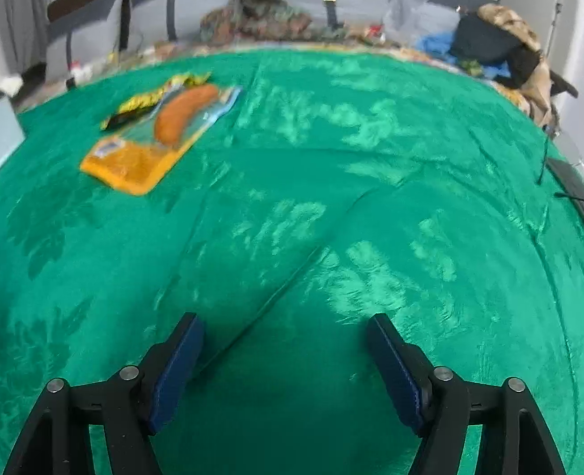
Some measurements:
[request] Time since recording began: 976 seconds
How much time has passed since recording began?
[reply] 976 seconds
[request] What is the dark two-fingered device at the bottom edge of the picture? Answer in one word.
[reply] Gripper
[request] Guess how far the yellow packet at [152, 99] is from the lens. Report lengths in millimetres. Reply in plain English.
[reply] Looks like 262 mm.
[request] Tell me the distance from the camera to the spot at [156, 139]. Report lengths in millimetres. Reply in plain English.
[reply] The depth is 212 mm.
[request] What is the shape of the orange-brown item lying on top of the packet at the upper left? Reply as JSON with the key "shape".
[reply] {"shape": "elongated and rounded"}
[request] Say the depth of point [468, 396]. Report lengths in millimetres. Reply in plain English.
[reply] It's about 58 mm away.
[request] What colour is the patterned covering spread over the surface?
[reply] The covering is green with a paler pattern.
